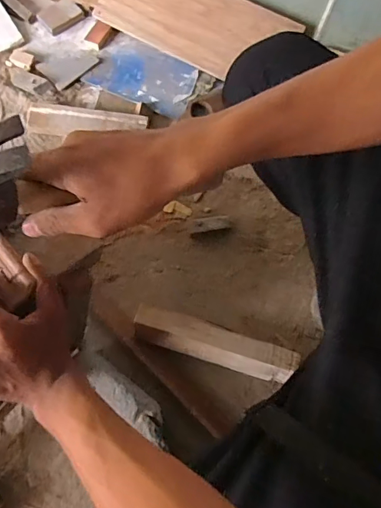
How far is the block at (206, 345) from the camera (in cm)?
67.7
